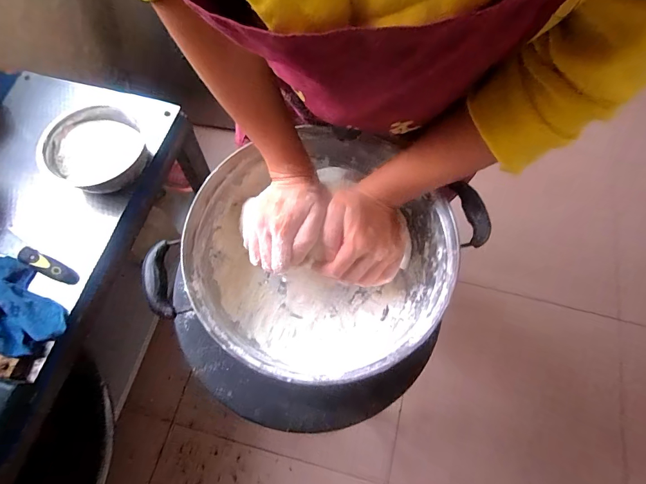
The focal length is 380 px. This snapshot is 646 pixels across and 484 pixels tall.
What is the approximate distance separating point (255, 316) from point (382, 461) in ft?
2.59

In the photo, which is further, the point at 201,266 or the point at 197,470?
the point at 197,470

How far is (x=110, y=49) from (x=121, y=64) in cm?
4.7

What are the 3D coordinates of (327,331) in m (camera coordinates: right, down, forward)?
(0.005, 0.100, 0.426)

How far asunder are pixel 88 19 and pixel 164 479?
4.151 ft

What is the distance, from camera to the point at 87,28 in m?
1.08

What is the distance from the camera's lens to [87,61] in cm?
109.2

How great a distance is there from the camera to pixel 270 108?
356 millimetres

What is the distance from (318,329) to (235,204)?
0.17 metres

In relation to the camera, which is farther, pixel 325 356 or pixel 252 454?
pixel 252 454

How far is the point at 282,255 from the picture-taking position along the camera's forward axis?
1.207 ft

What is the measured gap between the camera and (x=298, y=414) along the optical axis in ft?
1.29

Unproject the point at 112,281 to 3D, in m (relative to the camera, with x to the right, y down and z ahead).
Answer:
(-0.385, 0.072, 0.692)

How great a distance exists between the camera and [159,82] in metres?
1.27

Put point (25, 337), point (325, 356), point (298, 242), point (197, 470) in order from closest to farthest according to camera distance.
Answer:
point (298, 242) < point (325, 356) < point (25, 337) < point (197, 470)

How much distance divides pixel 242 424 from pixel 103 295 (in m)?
0.55

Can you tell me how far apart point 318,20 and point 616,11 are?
0.15 meters

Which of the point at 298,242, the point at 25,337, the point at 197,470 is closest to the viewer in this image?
the point at 298,242

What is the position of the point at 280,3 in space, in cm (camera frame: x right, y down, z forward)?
(-1.9, -10.8, 17.2)

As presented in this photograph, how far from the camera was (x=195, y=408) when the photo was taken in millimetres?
1020

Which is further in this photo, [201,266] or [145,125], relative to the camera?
[145,125]

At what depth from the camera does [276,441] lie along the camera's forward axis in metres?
1.02
